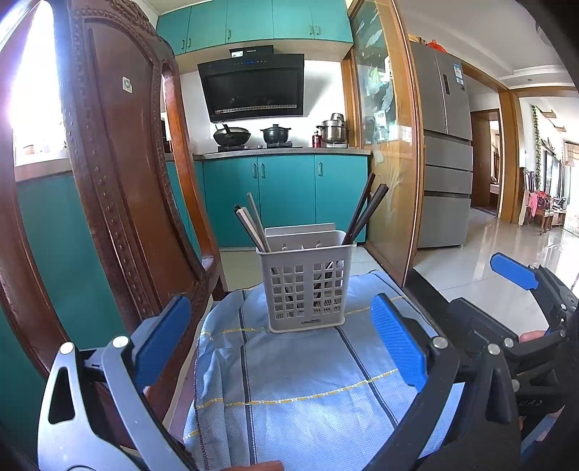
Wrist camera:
Please report the distance between the lens and the blue checked cloth at [308, 384]. I need it in m. (Use 'none' if it's out of view.)
Answer: 0.25 meters
Camera distance of the fridge (m)? (Use 'none' if it's out of view.)
Answer: 1.35 meters
The surface at [307, 142] vs the grey slotted utensil holder: is the first one farther from the camera? (Use 'none' if it's out of view.)
Answer: yes
